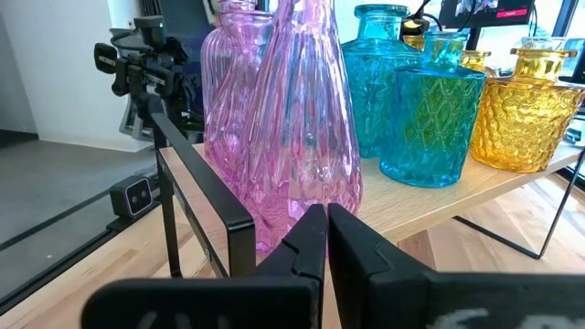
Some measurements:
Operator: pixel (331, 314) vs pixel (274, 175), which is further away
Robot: Pixel (331, 314).
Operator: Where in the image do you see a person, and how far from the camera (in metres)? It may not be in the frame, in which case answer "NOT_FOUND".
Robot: NOT_FOUND
